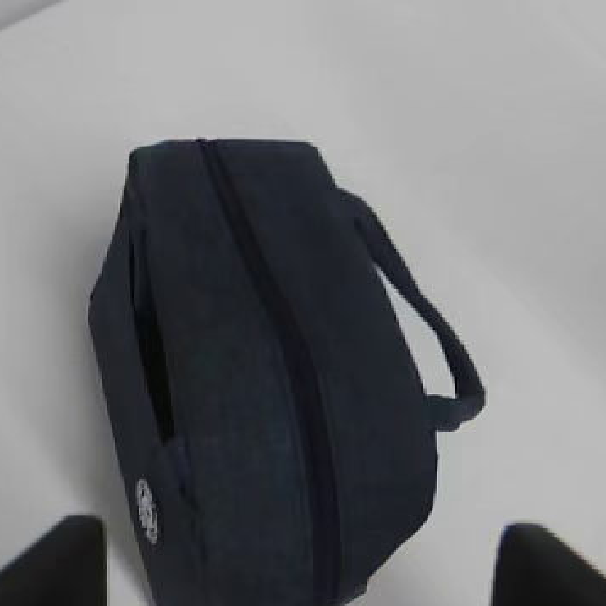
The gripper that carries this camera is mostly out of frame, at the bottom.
Left or right: which way must the jaws travel to line up with the lunch bag at x=253, y=400?

left

I want to know how far the lunch bag at x=253, y=400 is from the camera. [cm] Roughly is fine.

approx. 31cm

